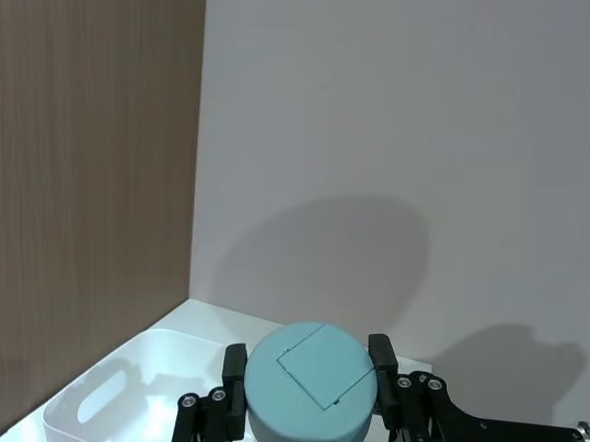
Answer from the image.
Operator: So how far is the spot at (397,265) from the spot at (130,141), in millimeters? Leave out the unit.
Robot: 477
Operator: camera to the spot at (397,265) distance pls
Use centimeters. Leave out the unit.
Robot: 75
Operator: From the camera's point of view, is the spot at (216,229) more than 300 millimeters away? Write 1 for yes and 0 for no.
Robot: 1
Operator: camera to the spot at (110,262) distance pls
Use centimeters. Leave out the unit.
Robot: 64
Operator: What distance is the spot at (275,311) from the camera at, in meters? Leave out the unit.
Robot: 0.85
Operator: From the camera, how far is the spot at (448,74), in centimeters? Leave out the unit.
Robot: 65
